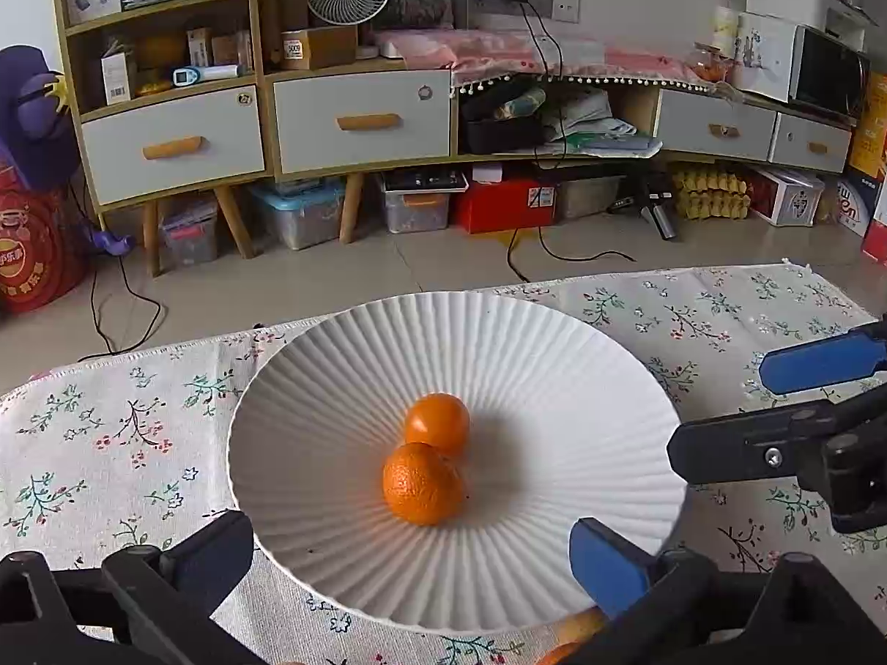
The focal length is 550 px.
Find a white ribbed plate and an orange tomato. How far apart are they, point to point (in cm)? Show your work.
White ribbed plate: at (572, 421), depth: about 27.3 cm
Orange tomato: at (437, 418), depth: about 25.8 cm
Offset in the image plane: about 7.0 cm
Depth offset = 27.3 - 25.8 = 1.5 cm
Straight-line distance = sqrt(offset in the image plane^2 + depth offset^2) = sqrt(7.0^2 + 1.5^2) = 7.2 cm
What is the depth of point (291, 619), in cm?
21.4
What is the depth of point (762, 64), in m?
1.14
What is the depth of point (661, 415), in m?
0.24
